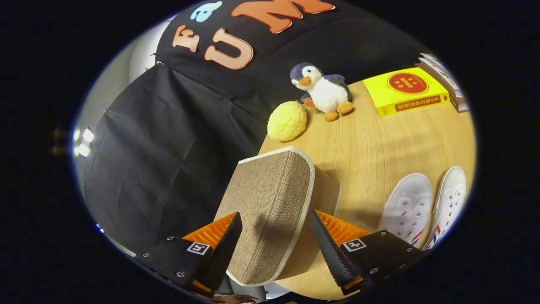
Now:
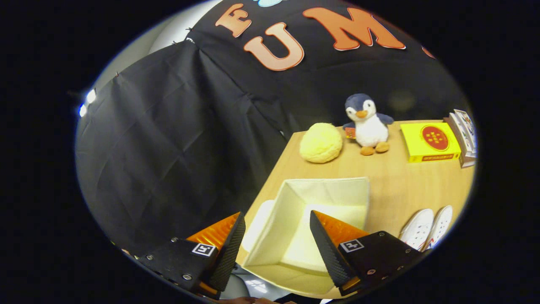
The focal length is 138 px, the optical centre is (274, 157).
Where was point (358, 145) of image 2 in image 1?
[323, 113]
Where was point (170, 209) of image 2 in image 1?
[184, 211]
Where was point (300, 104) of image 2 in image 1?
[272, 91]
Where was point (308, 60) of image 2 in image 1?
[258, 51]
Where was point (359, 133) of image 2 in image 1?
[314, 100]
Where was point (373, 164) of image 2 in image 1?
[340, 128]
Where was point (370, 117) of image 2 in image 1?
[317, 81]
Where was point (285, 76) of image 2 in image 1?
[249, 71]
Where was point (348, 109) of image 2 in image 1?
[292, 81]
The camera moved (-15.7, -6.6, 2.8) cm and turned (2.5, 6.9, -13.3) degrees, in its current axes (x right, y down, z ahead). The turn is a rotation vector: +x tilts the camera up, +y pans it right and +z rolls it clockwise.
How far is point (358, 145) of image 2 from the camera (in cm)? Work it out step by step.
Same point in image 1: (323, 113)
Lens distortion: too large to triangulate
Depth ≈ 44.7 cm
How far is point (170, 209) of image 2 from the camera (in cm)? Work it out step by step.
Same point in image 1: (184, 211)
Lens distortion: too large to triangulate
Depth ≈ 59.7 cm
